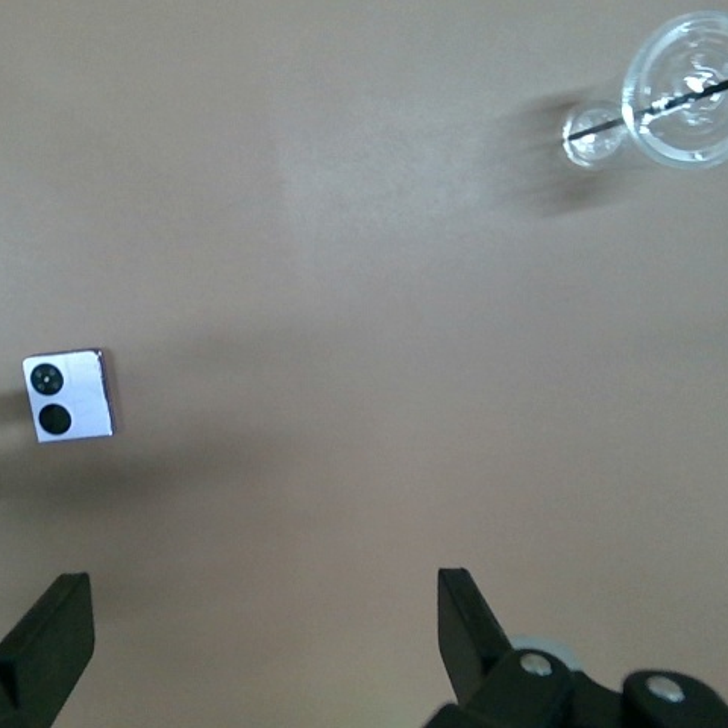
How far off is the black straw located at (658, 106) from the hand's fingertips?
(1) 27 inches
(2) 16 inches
(2)
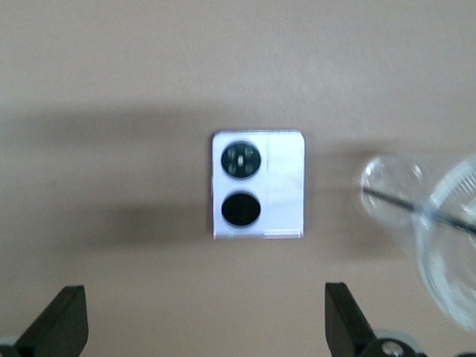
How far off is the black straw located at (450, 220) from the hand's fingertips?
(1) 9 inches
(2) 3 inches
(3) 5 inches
(3)
